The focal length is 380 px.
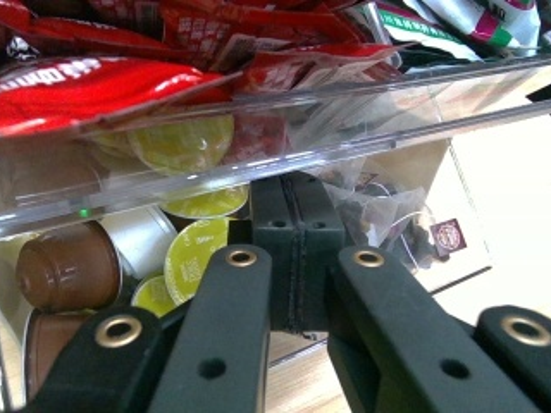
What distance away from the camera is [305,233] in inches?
3.46

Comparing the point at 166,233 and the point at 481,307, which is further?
the point at 481,307

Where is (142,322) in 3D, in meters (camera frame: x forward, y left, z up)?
(0.060, 0.022, -0.019)

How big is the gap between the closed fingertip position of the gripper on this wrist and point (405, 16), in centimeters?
8.7

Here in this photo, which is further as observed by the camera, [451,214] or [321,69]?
[451,214]

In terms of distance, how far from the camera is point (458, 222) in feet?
0.788

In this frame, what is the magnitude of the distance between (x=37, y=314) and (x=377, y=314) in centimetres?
15.4

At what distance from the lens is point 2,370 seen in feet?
0.435

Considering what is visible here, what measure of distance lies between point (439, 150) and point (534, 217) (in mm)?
217

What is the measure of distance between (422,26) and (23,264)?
0.196 meters

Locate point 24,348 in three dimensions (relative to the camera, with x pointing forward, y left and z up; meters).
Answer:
(0.141, 0.098, -0.056)

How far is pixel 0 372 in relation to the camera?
13.2cm

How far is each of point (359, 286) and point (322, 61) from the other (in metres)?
0.040

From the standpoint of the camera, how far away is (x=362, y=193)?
0.783 feet

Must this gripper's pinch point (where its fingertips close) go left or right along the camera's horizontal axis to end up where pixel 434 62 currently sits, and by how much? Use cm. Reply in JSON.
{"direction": "right", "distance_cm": 5.3}

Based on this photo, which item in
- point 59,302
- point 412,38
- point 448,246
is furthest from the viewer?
point 448,246

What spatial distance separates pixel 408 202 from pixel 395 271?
0.180m

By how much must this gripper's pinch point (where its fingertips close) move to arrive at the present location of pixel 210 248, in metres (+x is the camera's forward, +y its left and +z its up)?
(0.065, 0.036, -0.018)

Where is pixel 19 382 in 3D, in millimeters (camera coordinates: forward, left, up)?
(135, 96, -66)

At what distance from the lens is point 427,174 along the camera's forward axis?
0.816ft

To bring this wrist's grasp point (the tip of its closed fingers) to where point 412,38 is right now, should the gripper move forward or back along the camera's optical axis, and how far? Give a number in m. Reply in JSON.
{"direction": "forward", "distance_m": 0.021}

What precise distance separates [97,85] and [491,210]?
407 mm

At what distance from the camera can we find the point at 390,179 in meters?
0.255

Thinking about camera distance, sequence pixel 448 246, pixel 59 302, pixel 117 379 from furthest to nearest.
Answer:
1. pixel 448 246
2. pixel 59 302
3. pixel 117 379

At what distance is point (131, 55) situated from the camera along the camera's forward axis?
6.6cm

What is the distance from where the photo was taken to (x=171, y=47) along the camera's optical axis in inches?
2.78

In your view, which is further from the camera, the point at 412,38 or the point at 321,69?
the point at 412,38
